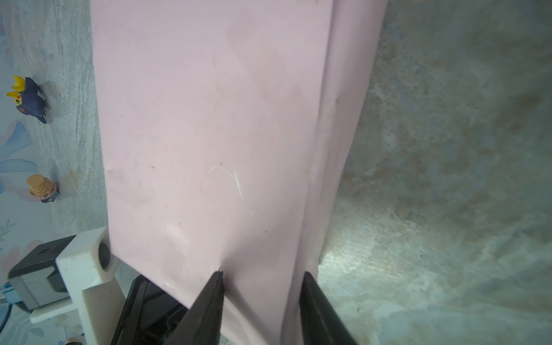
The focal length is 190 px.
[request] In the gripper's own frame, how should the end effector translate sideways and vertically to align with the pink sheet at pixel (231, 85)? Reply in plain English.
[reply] Shift 0.5 inches left and 3.2 inches up.
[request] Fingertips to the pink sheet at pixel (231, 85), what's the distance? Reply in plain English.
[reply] Around 3.4 inches, I'd say.
